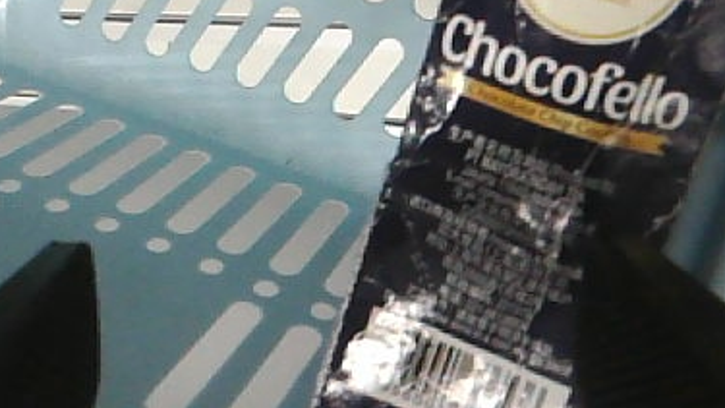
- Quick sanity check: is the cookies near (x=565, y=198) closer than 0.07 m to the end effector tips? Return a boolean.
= true
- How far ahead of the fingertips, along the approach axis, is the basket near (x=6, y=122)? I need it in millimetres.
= 183
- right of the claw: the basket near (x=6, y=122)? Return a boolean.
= false
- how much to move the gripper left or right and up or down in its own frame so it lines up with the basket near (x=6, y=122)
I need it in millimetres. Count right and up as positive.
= -104, -57
